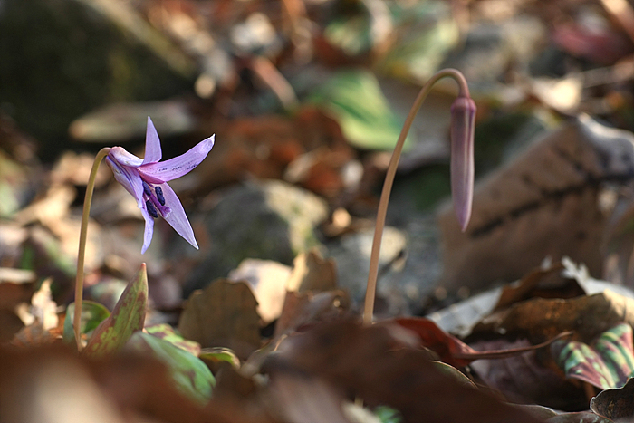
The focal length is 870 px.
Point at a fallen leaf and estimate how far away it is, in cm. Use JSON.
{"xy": [456, 346], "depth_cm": 29.0}
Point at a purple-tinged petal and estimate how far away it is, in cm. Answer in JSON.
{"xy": [462, 158], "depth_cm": 27.1}
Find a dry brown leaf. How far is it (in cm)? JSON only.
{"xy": [526, 378], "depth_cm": 30.6}
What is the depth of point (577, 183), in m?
0.391
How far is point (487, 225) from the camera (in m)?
0.417
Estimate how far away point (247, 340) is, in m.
0.323
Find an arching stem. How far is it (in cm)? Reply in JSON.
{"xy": [390, 181], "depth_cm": 26.9}
